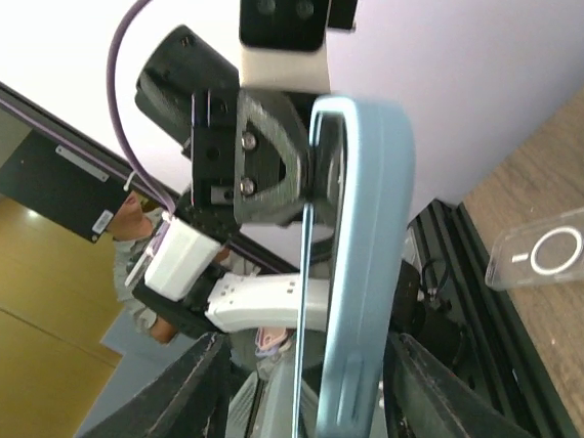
Camera-to-spot at (39, 429) range in mm? No need to be exact. Tell me briefly. Somewhere near 2812 millimetres.
Estimate depth: the spot at (148, 164). Answer in mm. No need to be exact. Tell me briefly. About 730 millimetres.
Camera-to-spot at (106, 304) range in mm? No need to be exact. Tell me briefly. 3437 millimetres, roughly.
What's the spatial distance between the spot at (466, 15) and the spot at (151, 360) in mm? No need to be exact. Tell me briefly. Around 3503 millimetres.
i need the depth for the spot at (466, 15)
Answer in mm. No need to be exact. Answer in a sentence. It's 532 millimetres away.
How far does the spot at (220, 133) sit from the spot at (39, 429) in mm? No need to be exact. Tell me briefly. 3465 millimetres or so.
